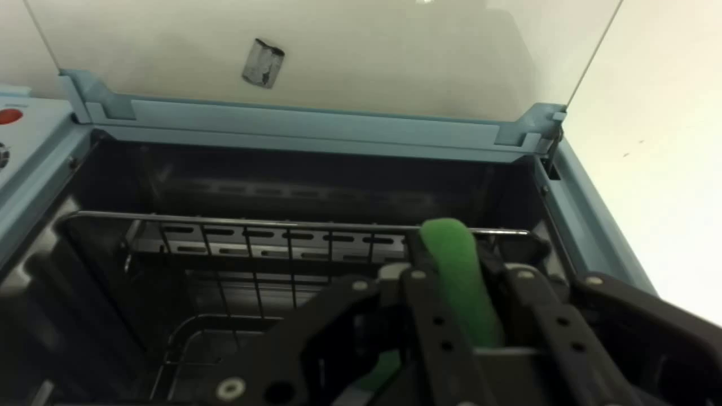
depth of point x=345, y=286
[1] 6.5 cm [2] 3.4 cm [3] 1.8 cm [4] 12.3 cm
4
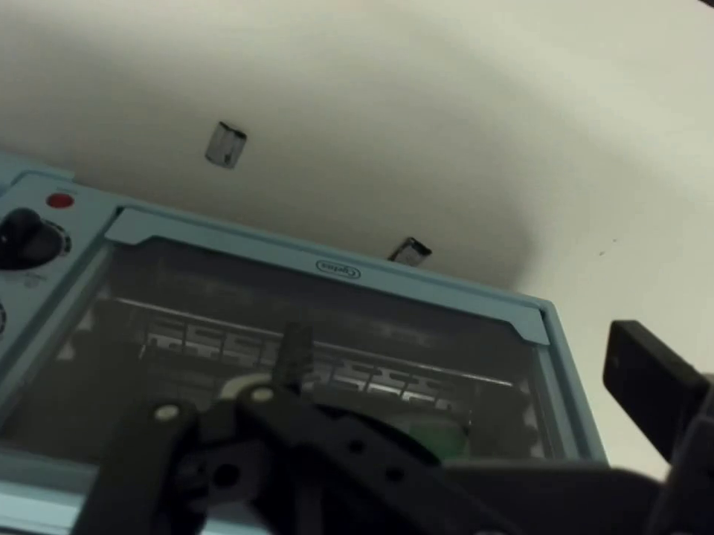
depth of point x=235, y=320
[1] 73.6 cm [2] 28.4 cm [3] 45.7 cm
2
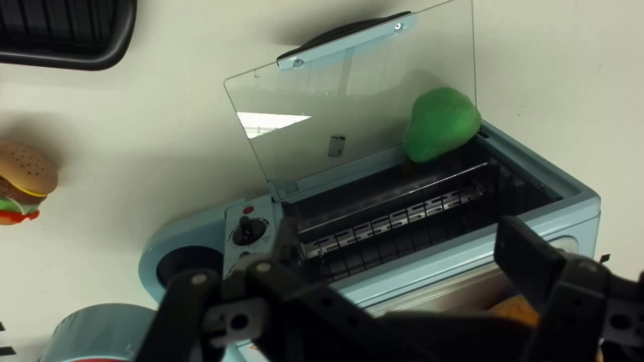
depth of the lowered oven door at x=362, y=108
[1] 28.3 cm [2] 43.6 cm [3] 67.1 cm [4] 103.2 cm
2
